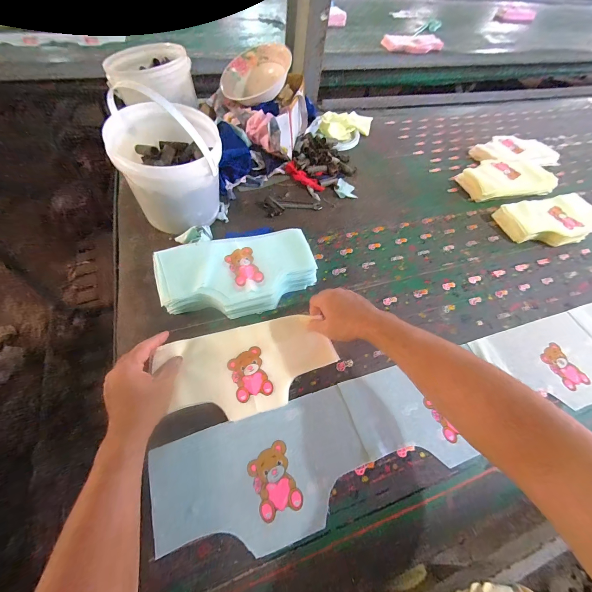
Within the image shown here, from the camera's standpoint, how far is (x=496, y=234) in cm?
72.7

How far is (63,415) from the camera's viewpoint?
141.5cm

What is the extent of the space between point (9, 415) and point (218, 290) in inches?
61.58

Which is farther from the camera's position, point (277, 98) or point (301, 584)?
point (277, 98)

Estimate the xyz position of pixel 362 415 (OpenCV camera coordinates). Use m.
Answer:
(0.109, 0.197, 0.449)

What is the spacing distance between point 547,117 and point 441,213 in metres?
1.059

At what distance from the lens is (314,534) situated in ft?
1.187

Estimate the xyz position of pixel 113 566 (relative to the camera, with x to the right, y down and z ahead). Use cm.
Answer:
(-19.3, 28.6, 28.8)

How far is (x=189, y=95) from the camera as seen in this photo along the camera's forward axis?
0.746 meters

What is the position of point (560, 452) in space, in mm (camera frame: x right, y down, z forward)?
(254, 150, 262)

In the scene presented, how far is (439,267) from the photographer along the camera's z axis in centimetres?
66.3

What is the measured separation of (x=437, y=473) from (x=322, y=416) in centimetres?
19.0

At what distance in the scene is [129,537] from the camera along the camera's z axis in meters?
0.316

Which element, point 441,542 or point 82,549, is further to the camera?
point 441,542

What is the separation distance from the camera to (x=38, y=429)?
1.317 metres

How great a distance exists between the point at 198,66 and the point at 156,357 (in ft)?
6.420

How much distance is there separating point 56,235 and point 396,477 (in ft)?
6.827

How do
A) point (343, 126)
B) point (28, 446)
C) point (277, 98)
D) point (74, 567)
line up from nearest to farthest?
point (74, 567), point (277, 98), point (343, 126), point (28, 446)

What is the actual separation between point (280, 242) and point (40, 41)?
71.17 inches

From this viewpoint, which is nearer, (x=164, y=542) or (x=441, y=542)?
(x=164, y=542)

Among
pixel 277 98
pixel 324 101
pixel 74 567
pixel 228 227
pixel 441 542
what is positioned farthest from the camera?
pixel 324 101

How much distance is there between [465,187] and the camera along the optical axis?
2.759 feet

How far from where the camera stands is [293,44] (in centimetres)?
95.9
